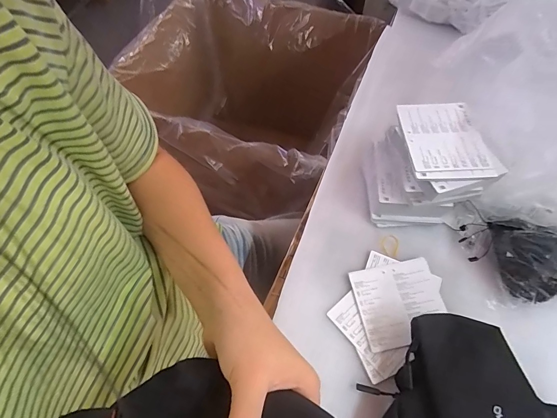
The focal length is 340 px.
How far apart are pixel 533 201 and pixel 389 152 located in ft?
0.602

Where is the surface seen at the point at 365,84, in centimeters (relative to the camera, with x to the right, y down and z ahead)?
(15.4, -22.1, 59.7)

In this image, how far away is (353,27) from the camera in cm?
89.6

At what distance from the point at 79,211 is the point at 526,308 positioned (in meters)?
0.469

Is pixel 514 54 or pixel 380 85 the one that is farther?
pixel 380 85

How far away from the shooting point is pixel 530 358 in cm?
37.2

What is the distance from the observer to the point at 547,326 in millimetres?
380

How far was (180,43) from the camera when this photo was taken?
924 mm

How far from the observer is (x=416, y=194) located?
394 millimetres

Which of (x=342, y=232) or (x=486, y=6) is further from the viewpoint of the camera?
(x=486, y=6)

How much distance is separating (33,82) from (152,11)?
3.147 feet

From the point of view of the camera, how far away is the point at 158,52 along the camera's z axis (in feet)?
2.887

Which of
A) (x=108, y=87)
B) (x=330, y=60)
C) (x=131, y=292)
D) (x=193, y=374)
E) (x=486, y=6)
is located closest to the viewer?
(x=193, y=374)

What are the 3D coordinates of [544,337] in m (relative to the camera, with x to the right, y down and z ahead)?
(0.297, 0.144, 0.376)

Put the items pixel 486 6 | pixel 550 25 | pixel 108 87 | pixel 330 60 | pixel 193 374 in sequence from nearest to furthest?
pixel 193 374
pixel 108 87
pixel 550 25
pixel 486 6
pixel 330 60

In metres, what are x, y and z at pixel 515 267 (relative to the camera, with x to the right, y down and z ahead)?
(0.271, 0.067, 0.386)

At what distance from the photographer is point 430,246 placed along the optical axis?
0.434 m

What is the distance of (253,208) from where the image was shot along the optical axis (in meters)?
0.874

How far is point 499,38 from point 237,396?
501mm

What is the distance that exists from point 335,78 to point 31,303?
922 mm

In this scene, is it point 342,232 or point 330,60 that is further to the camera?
point 330,60

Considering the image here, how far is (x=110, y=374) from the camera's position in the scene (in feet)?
0.893

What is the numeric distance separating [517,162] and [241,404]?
435mm
